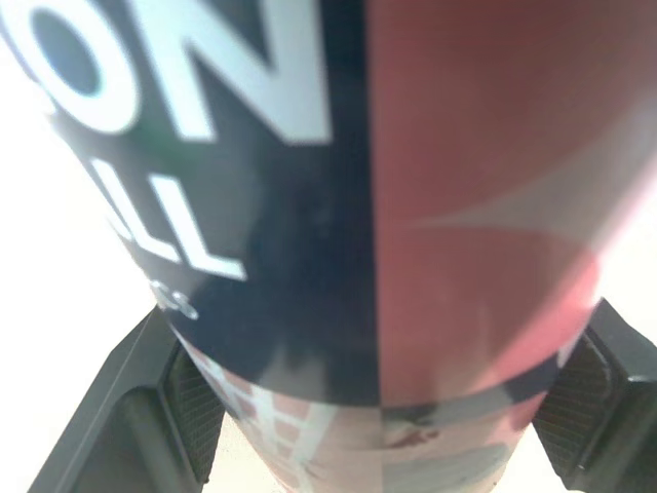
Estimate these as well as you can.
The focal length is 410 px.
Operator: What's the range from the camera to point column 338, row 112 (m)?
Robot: 0.04 m
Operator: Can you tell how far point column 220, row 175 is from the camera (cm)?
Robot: 4 cm
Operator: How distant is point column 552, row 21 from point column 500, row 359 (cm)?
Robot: 4 cm
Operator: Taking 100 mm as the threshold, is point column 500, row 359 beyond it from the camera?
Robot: no
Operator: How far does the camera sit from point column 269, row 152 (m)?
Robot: 0.04 m
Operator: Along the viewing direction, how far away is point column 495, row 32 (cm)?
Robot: 3 cm
